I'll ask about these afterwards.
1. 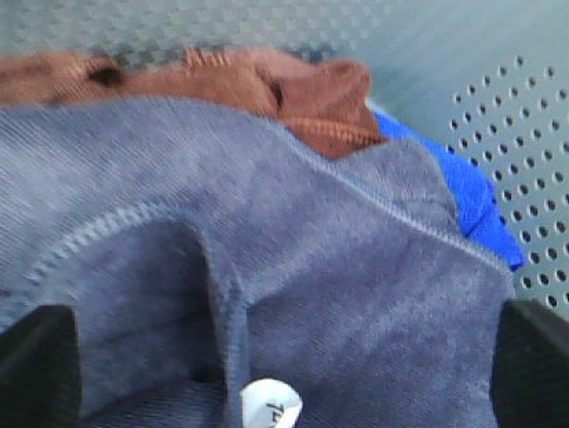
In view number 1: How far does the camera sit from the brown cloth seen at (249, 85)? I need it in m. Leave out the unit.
0.262

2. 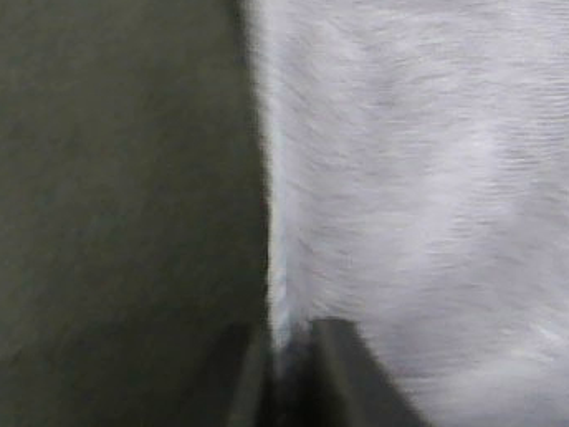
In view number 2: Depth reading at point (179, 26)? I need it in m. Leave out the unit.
0.192

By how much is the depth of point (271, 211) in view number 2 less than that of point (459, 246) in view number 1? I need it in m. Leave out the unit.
0.094

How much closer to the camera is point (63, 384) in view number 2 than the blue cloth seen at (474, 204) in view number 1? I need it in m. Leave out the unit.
0.161

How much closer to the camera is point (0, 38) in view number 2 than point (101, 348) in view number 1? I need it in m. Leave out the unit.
0.033

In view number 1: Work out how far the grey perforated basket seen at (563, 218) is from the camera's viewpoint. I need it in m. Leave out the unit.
0.296

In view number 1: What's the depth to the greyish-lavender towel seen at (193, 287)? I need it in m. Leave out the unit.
0.226

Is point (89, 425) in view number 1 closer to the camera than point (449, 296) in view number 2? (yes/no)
no

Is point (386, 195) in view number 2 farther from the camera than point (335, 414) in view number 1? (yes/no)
no

